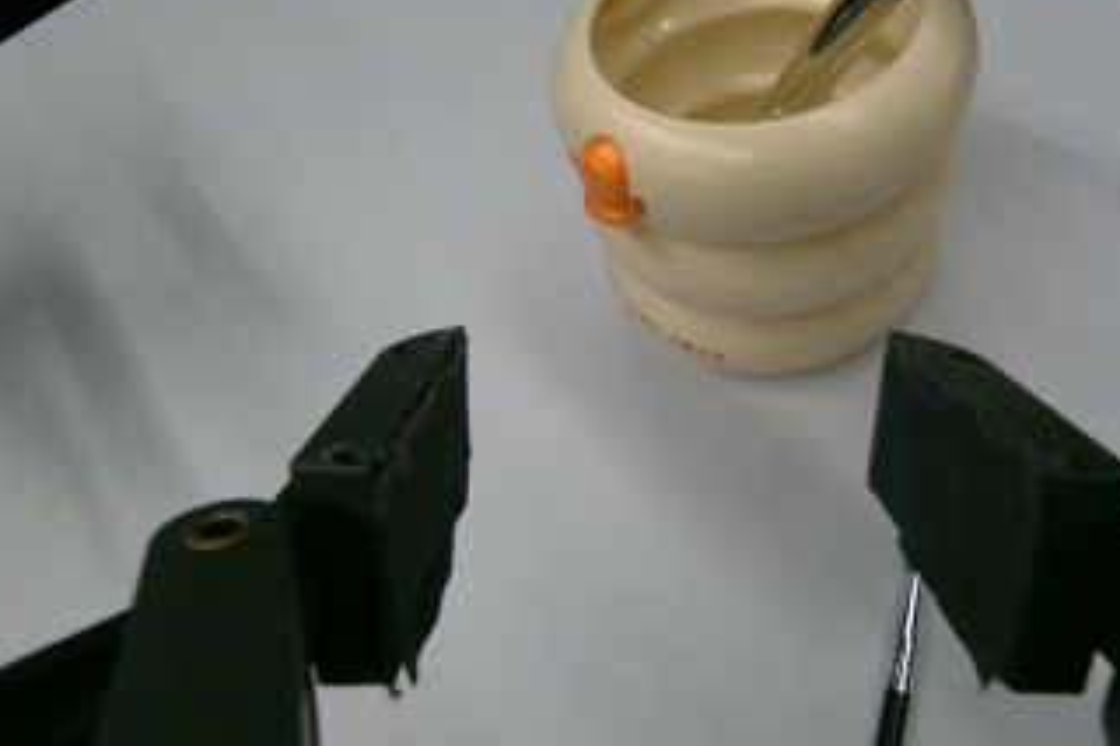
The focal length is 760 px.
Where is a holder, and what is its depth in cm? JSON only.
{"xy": [764, 169], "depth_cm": 16.3}
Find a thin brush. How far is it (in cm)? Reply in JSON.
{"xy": [901, 677], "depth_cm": 18.7}
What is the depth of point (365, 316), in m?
0.291
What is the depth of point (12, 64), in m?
0.455
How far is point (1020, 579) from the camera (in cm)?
7.1
